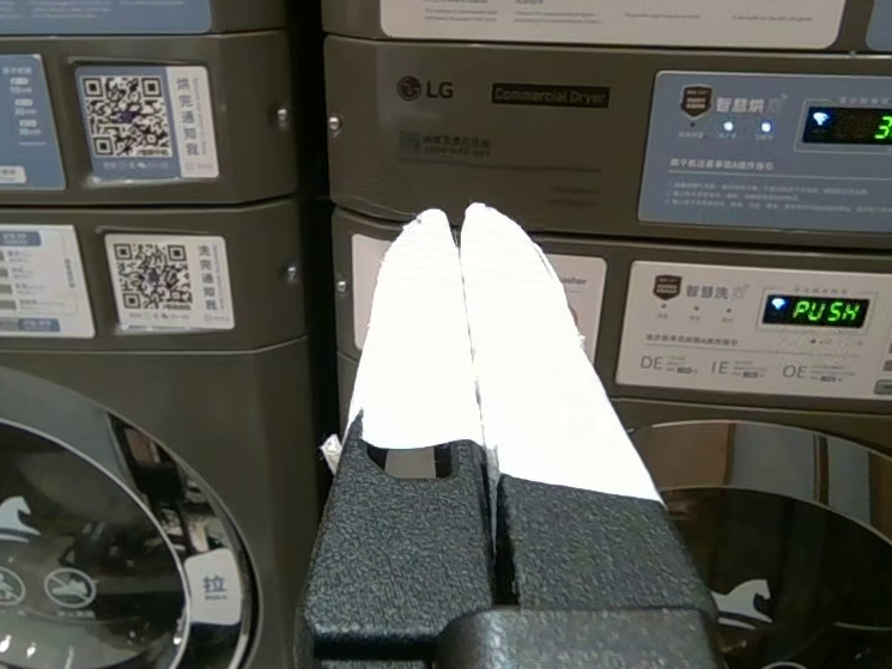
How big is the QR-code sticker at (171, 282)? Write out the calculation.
Real span ≈ 9.7 cm
Edges: (113, 282), (229, 282)
Span in the image = 229 - 113 = 116 px
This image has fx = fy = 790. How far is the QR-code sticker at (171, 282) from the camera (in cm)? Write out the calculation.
Depth = focal length · real span / span in the image = 790 · 9.7 / 116 = 66.1 cm
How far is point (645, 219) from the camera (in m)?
0.54
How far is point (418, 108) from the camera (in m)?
0.54
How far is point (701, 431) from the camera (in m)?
0.62
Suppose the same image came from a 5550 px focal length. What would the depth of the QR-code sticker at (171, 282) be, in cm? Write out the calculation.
Depth = focal length · real span / span in the image = 5550 · 9.7 / 116 = 464.1 cm
